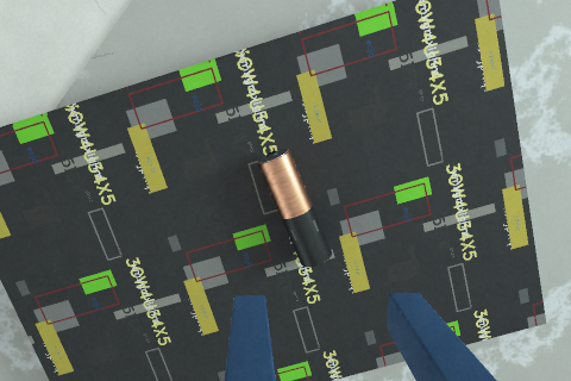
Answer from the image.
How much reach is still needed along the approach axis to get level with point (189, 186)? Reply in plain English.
Approximately 0.099 m.
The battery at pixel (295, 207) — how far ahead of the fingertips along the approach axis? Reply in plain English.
Roughly 0.085 m.
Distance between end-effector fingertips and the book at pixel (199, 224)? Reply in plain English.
0.107 m.
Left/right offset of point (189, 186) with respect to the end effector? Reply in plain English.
Something like 0.041 m left.
